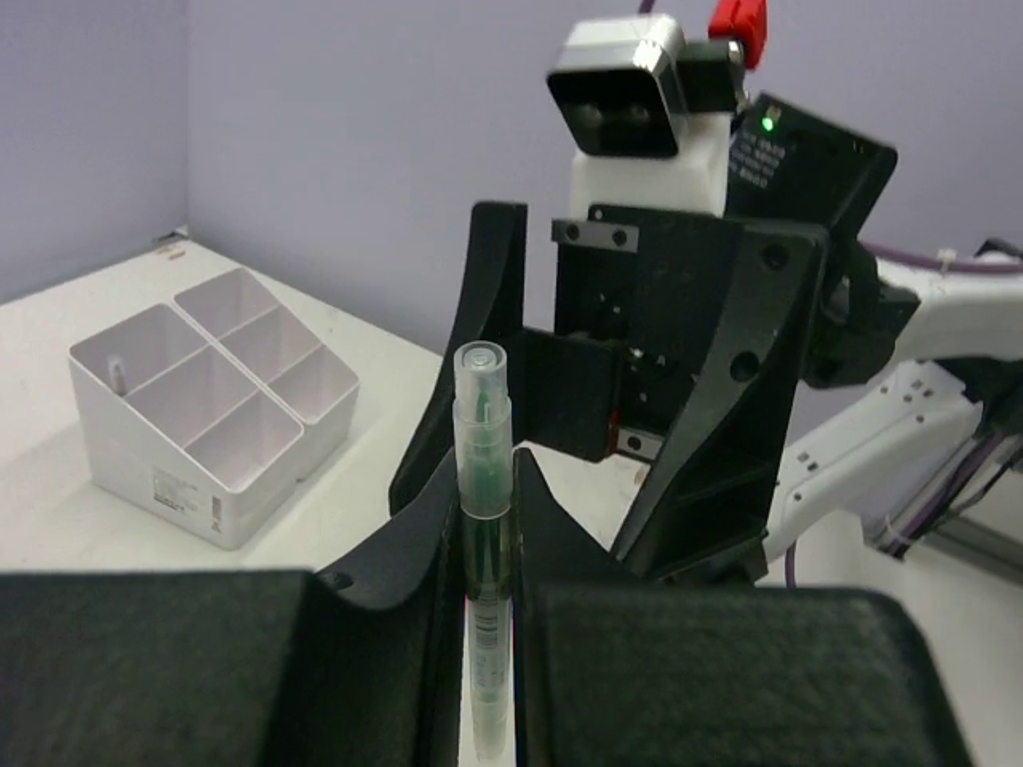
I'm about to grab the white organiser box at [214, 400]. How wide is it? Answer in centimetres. approximately 22 cm
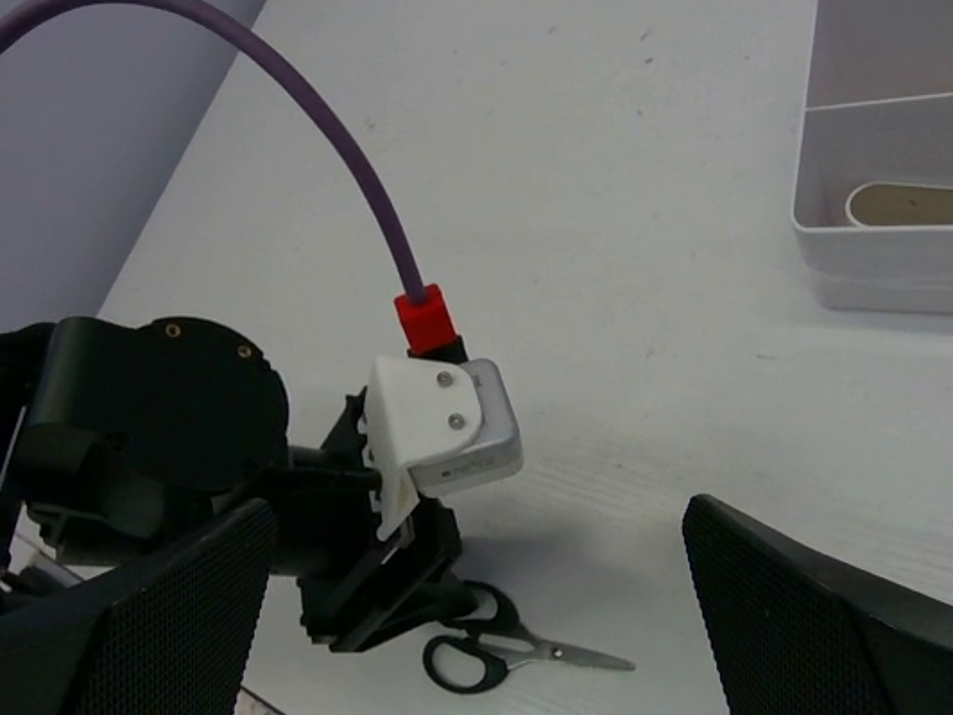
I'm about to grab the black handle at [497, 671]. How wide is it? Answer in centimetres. approximately 3 cm
